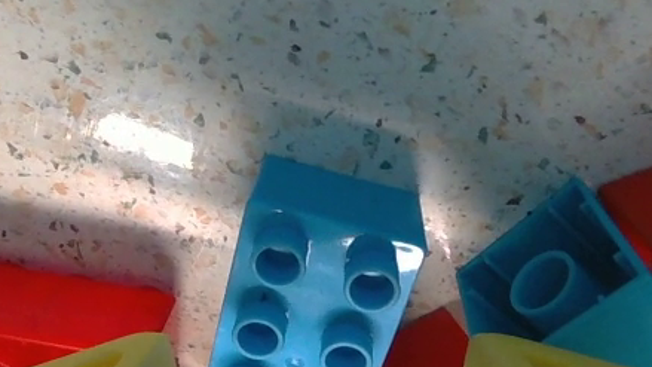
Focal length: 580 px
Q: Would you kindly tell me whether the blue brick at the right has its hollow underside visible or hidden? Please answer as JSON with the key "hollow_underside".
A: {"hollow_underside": "visible"}
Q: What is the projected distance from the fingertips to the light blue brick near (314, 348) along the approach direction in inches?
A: 0.4
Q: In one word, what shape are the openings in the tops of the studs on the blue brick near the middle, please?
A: Round
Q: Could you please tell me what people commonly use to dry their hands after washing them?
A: A towel
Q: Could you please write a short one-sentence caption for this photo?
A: Blue and red toy building bricks lie on a speckled pale surface.
